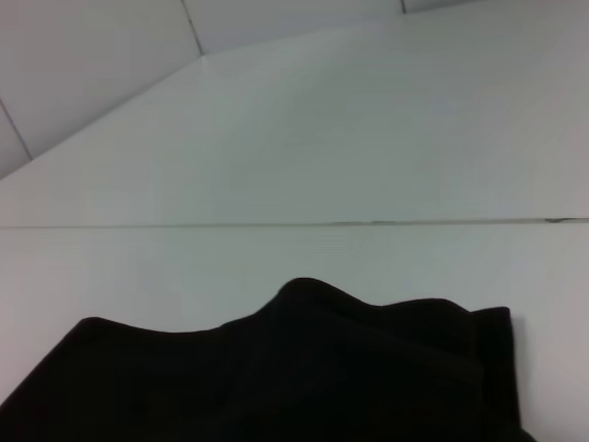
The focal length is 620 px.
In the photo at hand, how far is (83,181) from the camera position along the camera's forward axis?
0.726 m

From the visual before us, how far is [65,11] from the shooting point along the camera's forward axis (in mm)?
933

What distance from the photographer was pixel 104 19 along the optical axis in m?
0.989

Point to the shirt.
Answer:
[262,386]

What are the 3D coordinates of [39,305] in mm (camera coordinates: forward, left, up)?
(476, 193, -64)

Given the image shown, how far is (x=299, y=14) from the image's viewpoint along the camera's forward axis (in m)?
1.020

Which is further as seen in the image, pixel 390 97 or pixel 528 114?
pixel 390 97

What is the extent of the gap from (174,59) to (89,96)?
0.197m

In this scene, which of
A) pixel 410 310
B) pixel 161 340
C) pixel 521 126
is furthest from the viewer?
pixel 521 126

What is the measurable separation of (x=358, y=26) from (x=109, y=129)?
414 millimetres

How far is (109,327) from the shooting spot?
0.401 meters

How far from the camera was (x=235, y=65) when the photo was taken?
102.8cm

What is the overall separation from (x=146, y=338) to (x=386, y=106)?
14.15 inches

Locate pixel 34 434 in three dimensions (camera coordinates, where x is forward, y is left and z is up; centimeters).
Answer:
(33.2, 13.7, -11.2)

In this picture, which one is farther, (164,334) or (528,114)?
(528,114)

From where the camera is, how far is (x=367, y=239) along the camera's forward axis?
1.356 ft

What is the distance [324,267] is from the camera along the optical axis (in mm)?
399

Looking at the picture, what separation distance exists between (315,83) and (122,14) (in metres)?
0.412
